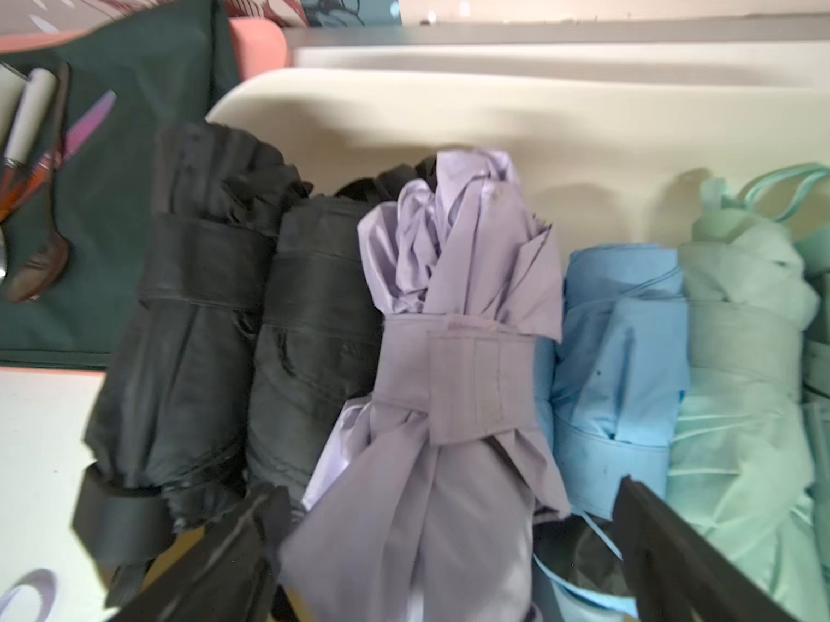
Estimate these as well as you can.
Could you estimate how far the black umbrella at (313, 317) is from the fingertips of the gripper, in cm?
It's 8.8 cm.
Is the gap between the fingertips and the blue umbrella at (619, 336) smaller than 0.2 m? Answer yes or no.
Yes
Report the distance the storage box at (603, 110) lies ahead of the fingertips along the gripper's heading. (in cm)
14.8 cm from the fingertips.
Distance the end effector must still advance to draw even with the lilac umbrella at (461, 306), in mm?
I'd say 49 mm.
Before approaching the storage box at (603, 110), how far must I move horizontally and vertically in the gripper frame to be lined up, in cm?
To center the storage box at (603, 110) on the tool axis, the gripper moves 7.9 cm to the right and 8.1 cm up.
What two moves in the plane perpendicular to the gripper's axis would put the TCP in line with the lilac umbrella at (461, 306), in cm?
It's 0.4 cm to the right and 2.6 cm up.
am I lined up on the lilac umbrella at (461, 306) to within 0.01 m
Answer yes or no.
No
